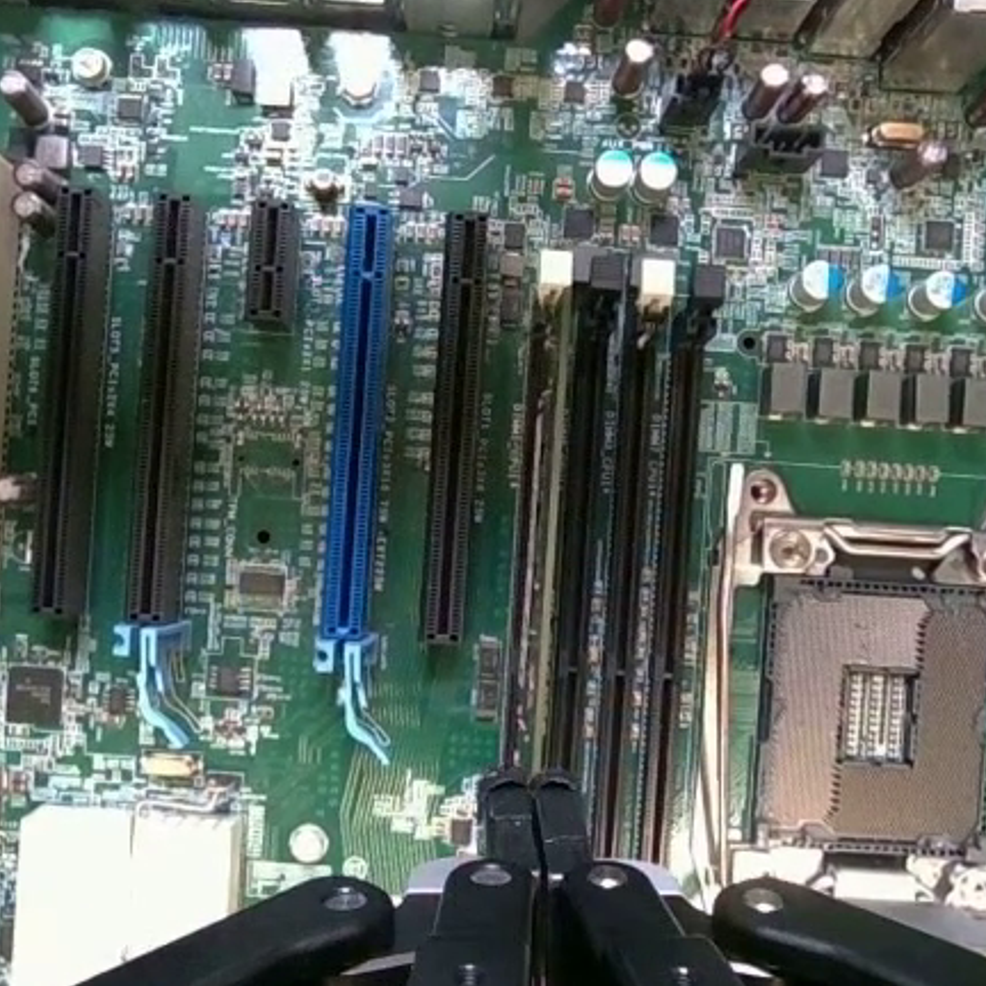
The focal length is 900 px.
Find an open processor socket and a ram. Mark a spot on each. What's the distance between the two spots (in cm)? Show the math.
Open processor socket: pixel (882, 706), depth ~ 19.4 cm
Ram: pixel (542, 521), depth ~ 19.3 cm
Difference across the image ~ 8.4 cm
Depth difference = 19.4 - 19.3 = 0.1 cm
Total distance = sqrt(difference across the image**2 + depth difference**2) = sqrt(8.4**2 + 0.1**2) = 8.4 cm
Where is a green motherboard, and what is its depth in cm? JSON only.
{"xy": [277, 432], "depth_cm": 19.5}
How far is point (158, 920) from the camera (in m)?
0.186
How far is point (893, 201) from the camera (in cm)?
19.6
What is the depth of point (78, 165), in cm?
19.4
